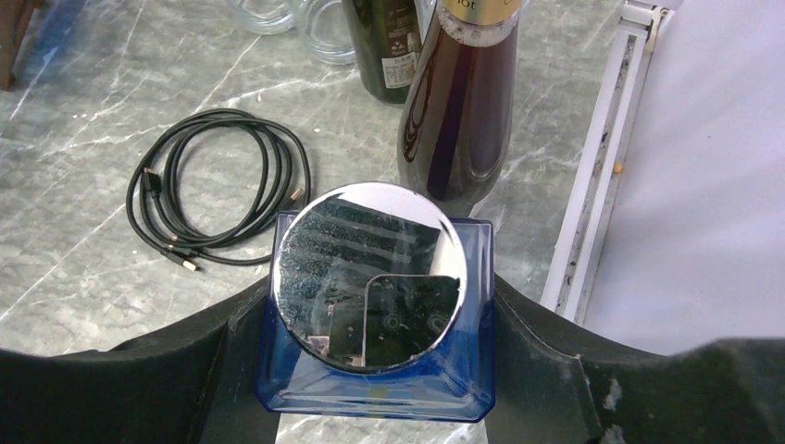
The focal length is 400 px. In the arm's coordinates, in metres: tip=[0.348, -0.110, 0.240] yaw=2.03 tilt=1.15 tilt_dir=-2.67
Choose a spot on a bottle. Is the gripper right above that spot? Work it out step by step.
Bottle: pixel (454, 129)
Spot straight below the gripper: (384, 270)
Error right in the picture ≈ 0.032 m
Error up in the picture ≈ 0.078 m
Picture right, in the arm's axes = (cos(yaw), sin(yaw)) = (cos(2.03), sin(2.03)) = (-0.443, 0.896)
Picture up, in the arm's axes = (-sin(yaw), cos(yaw)) = (-0.896, -0.443)
Move = error right × picture right + error up × picture up = 0.032 × (-0.443, 0.896) + 0.078 × (-0.896, -0.443) = (-0.084, -0.006) m
Goal = tip + move = (0.348, -0.110) + (-0.084, -0.006) = (0.264, -0.116) m
Length of the move = √((-0.084)² + (-0.006)²) = 0.084 m
Lined up (within 0.02 m)? 0.084 ≥ 0.02, so no
